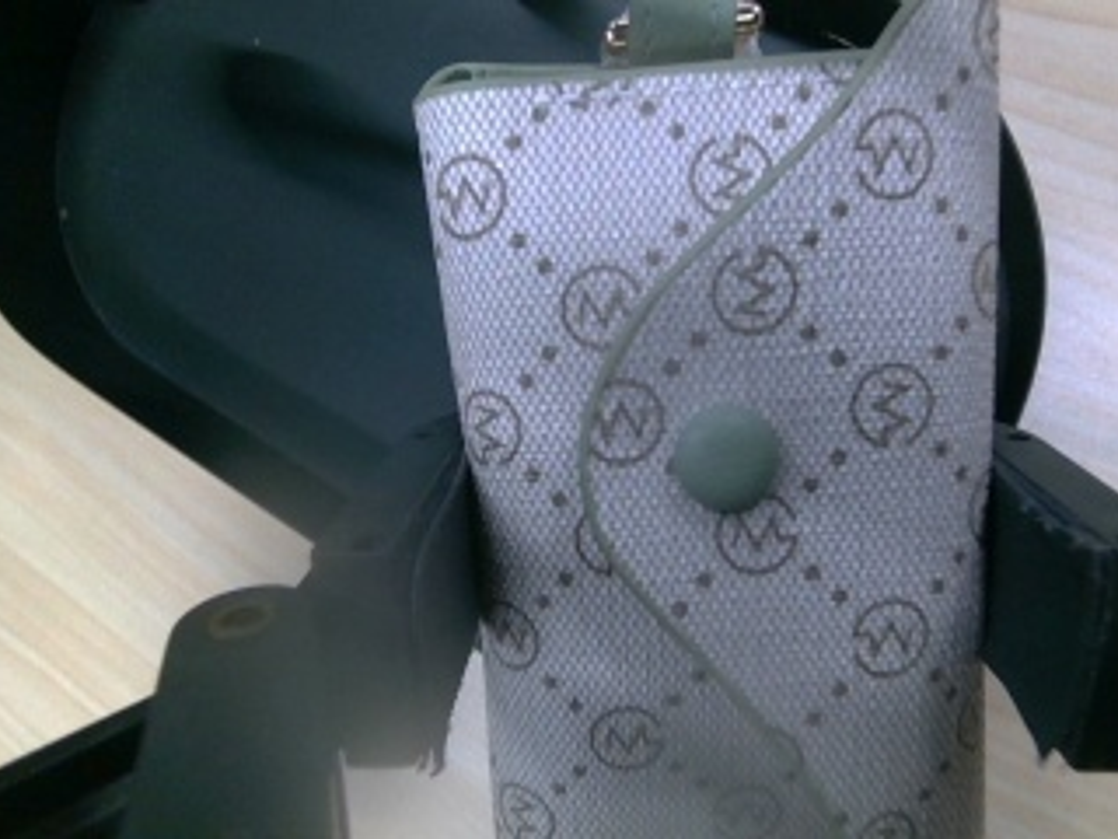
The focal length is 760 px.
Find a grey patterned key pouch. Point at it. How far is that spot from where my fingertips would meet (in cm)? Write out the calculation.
Where the fingertips would meet: pixel (705, 463), depth: about 11.2 cm
Grey patterned key pouch: pixel (728, 473), depth: about 7.4 cm
Ahead = object depth - fingertip depth = 7.4 - 11.2 = -3.8 cm
Right of the fingertips: about -0.1 cm
Down from the fingertips: about -0.1 cm
Total distance = sqrt(ahead^2 + right^2 + down^2) = sqrt((-3.8)^2 + (-0.1)^2 + (-0.1)^2) = 3.8 cm
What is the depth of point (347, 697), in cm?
6.9
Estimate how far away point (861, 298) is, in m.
0.071
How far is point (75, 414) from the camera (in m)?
0.237
